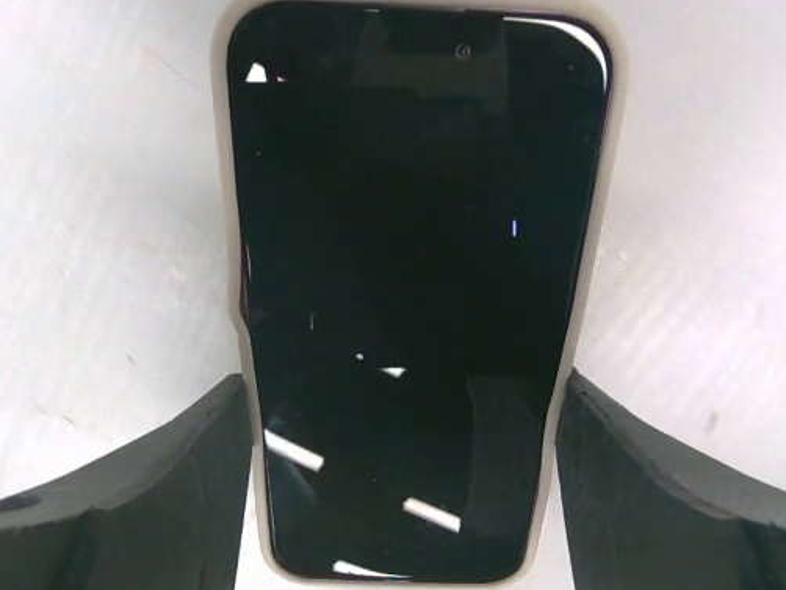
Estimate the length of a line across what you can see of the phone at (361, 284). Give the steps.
Actual span ≈ 7.5 cm
Opposite edges: (230, 281), (587, 291)
Apparent span = √((587 - 230)² + (291 - 281)²) = 357 px
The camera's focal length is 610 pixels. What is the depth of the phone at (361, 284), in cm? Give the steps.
Distance from the camera = focal length · actual span / apparent span = 610 · 7.5 / 357 = 12.8 cm
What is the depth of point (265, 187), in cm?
11.6
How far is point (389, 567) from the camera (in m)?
0.161
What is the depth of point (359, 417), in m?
0.141
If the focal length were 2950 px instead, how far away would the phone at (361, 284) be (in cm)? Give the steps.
Distance from the camera = focal length · actual span / apparent span = 2950 · 7.5 / 357 = 62.0 cm
